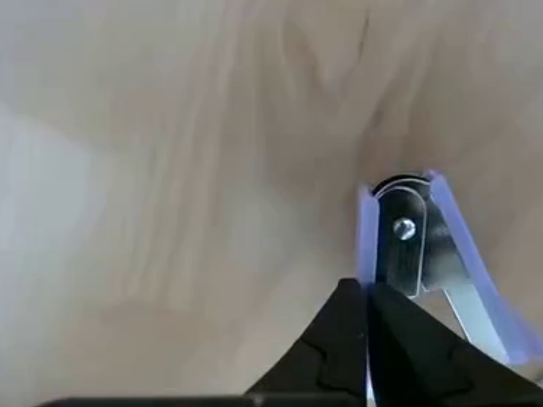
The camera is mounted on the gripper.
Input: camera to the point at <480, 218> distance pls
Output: Around 4.5 inches.
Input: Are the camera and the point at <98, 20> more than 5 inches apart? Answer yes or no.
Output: No
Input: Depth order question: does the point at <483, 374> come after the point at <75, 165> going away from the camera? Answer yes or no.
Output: No
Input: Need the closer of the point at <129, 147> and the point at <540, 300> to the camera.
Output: The point at <129, 147> is nearer the lens.
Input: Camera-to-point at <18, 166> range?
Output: That's 4.3 inches.
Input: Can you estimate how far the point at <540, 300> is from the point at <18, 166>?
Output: Estimated: 5.5 inches.
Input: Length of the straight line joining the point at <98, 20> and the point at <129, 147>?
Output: Close to 1.0 inches.
